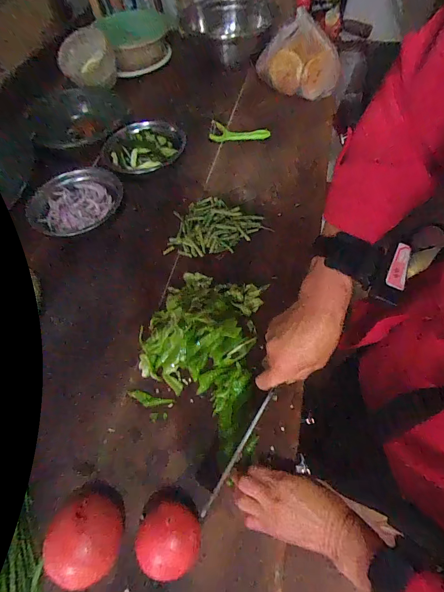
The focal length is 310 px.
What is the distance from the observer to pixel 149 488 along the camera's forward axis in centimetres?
40.7

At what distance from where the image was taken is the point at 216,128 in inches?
31.02

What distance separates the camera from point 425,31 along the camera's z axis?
22.9 centimetres

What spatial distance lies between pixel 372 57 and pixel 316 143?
254mm

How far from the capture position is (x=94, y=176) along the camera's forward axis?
676 mm

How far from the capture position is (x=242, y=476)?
14.51 inches

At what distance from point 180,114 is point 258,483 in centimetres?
121.3

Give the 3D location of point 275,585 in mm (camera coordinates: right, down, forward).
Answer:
(60, 322, 350)

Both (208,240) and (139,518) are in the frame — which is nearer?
(139,518)

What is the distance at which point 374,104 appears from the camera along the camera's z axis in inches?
10.77

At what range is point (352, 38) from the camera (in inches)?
42.17

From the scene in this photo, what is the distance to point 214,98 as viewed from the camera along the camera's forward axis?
1.126 metres

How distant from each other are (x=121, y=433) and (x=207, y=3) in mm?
1305

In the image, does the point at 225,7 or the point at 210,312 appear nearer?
the point at 210,312

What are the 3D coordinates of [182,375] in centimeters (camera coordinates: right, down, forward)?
(-5.9, 12.1, 47.7)

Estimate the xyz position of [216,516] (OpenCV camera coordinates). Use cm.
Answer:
(-0.7, 27.1, 38.9)

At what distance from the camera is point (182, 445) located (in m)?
0.434

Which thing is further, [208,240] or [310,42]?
[310,42]

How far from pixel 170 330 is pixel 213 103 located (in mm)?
1006

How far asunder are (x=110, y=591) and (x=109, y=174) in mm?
677

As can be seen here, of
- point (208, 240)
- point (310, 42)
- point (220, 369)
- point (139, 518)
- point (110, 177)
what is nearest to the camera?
point (139, 518)

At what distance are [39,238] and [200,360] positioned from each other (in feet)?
1.213

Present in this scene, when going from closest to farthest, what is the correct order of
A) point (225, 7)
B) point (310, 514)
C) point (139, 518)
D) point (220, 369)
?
point (310, 514)
point (139, 518)
point (220, 369)
point (225, 7)
